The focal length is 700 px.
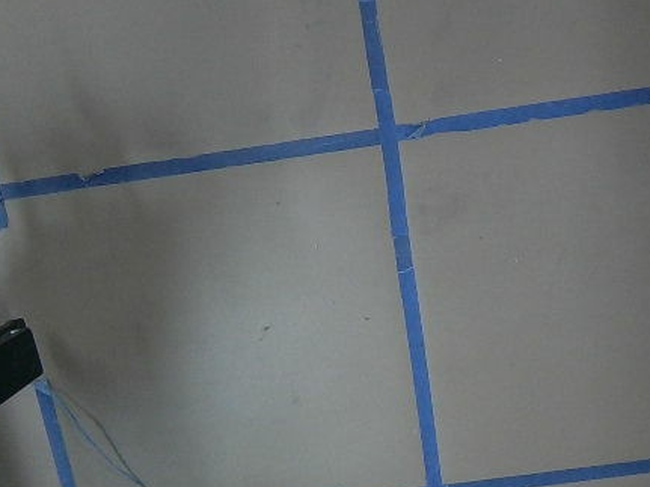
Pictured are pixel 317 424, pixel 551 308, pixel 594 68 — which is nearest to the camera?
pixel 594 68

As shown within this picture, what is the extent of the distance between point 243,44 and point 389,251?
0.495 feet

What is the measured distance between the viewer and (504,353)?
44.3 cm

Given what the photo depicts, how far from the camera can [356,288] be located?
442mm

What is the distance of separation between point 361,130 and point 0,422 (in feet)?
1.012

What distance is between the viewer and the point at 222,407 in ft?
1.528

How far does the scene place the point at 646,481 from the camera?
0.452m

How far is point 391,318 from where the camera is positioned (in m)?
0.444

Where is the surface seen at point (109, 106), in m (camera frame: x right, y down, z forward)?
(-0.129, -0.082, 0.433)

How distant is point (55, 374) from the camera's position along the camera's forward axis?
18.52 inches

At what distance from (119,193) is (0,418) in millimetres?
176

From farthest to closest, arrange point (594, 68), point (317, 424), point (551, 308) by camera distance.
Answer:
point (317, 424)
point (551, 308)
point (594, 68)

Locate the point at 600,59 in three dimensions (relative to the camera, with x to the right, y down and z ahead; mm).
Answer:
(161, -108, 403)

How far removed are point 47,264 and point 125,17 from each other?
0.527ft

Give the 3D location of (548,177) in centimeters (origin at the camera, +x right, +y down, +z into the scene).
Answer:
(13.5, -4.0, 41.9)

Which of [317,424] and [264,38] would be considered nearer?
[264,38]

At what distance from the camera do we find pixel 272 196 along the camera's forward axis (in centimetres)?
43.5

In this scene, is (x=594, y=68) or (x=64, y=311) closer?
(x=594, y=68)

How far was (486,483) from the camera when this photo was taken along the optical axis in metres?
0.461

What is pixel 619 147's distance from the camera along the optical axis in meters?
0.412

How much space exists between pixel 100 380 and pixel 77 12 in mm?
229

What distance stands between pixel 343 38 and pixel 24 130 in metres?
0.200

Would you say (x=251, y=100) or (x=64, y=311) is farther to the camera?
(x=64, y=311)
